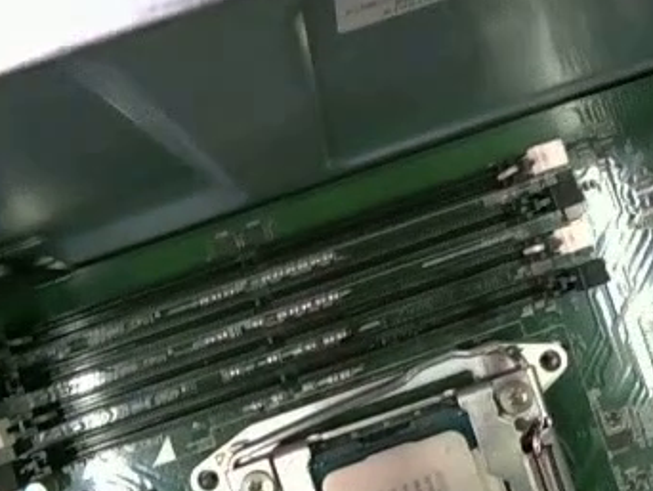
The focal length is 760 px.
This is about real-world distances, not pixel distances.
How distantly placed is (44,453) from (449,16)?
0.148 metres

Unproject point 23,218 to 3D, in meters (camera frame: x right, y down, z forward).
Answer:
(-0.057, -0.005, 0.147)

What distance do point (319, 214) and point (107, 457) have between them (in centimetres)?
8.5

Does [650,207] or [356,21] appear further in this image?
[650,207]

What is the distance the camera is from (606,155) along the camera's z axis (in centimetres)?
20.1

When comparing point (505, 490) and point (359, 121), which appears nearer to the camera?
point (359, 121)

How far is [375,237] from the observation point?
0.199 m

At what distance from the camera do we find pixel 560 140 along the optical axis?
0.184 meters

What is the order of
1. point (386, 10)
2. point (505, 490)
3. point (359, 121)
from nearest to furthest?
point (386, 10), point (359, 121), point (505, 490)

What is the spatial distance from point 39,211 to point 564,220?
0.396 feet

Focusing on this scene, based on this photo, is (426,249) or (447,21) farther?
(426,249)

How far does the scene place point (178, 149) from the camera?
130 mm

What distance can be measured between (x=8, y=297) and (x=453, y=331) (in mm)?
117

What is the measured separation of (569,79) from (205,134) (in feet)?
0.321

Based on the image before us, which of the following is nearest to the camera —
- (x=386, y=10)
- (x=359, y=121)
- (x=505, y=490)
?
(x=386, y=10)

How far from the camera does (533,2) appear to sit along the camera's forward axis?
115 mm

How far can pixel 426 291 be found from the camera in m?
0.197

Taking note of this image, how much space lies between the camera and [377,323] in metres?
0.198

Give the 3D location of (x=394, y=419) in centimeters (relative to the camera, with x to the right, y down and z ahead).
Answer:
(1.7, 4.5, 19.2)

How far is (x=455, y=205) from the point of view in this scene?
0.198 meters

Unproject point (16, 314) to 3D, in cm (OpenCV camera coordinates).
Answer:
(-8.1, 1.8, 20.2)

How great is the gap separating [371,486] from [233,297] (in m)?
0.060

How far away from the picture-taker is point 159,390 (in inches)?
7.84
